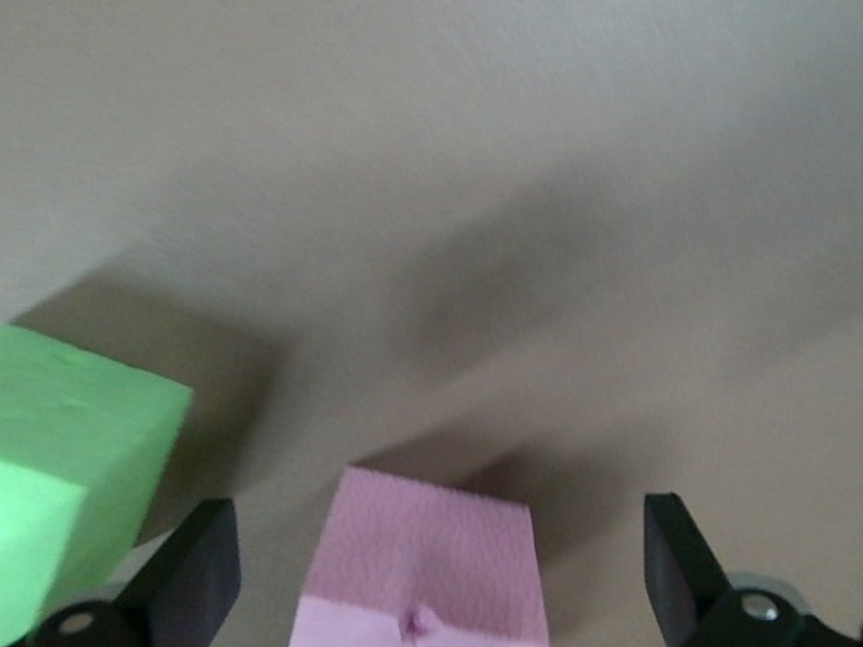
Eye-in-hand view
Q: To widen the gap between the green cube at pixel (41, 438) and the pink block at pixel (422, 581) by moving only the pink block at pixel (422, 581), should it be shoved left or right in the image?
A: right
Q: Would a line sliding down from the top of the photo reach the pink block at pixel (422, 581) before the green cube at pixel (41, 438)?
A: no
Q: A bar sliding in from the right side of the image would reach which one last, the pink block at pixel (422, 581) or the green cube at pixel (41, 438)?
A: the green cube
